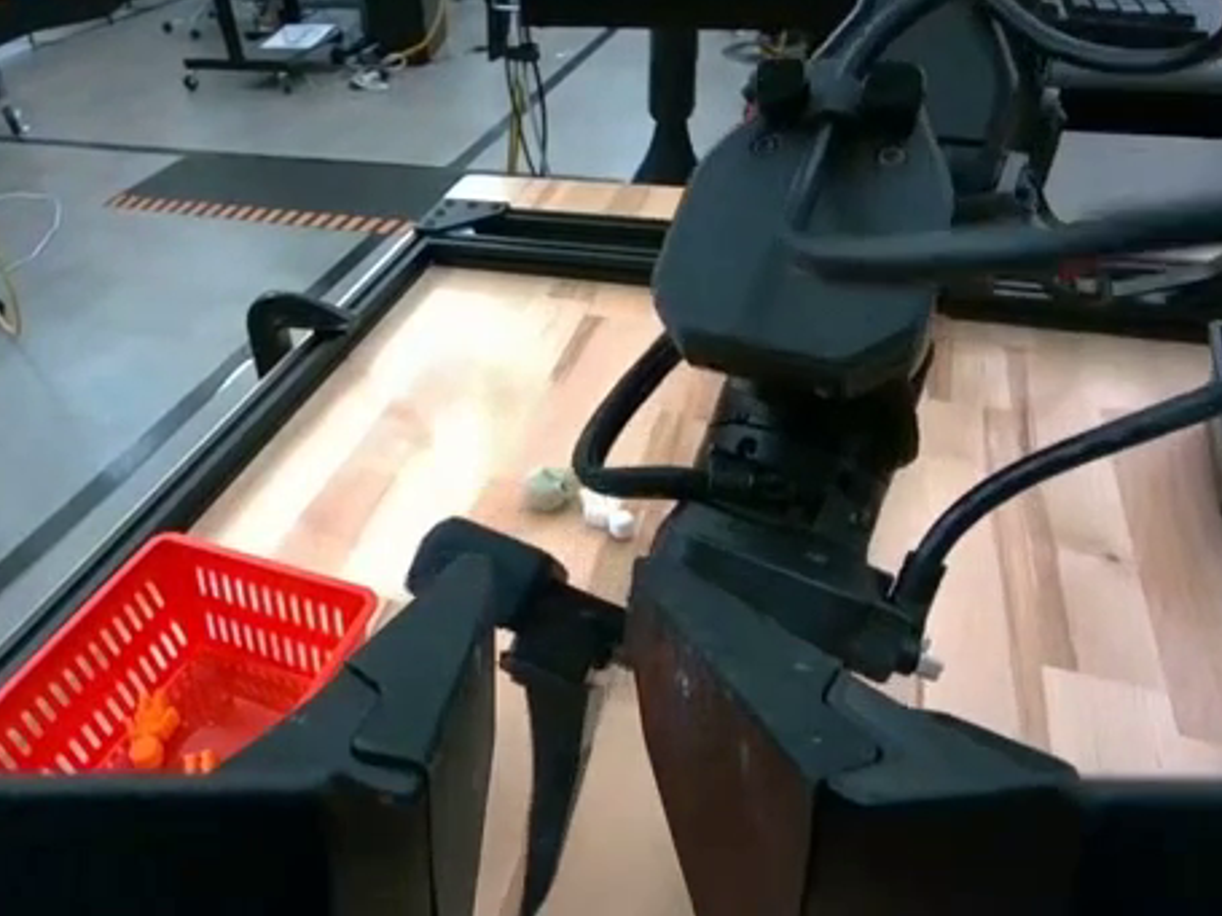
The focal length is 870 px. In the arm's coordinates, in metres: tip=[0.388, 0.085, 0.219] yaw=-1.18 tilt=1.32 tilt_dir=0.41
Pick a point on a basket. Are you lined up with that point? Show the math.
Basket: pixel (143, 675)
Going straight down, the gripper lands: below the picture
Error right in the picture ≈ -0.173 m
Error up in the picture ≈ 0.168 m
Picture right, in the arm's axes = (cos(yaw), sin(yaw)) = (cos(-1.18), sin(-1.18)) = (0.381, -0.925)
Picture up, in the arm's axes = (-sin(yaw), cos(yaw)) = (0.925, 0.381)
Move = error right * picture right + error up * picture up = -0.173 * (0.381, -0.925) + 0.168 * (0.925, 0.381) = (0.089, 0.224) m
Goal = tip + move = (0.388, 0.085) + (0.089, 0.224) = (0.477, 0.309) m
Distance to move = sqrt(0.089^2 + 0.224^2) = 0.241 m
Lined up (within 0.02 m)? 0.241 >= 0.02, so no
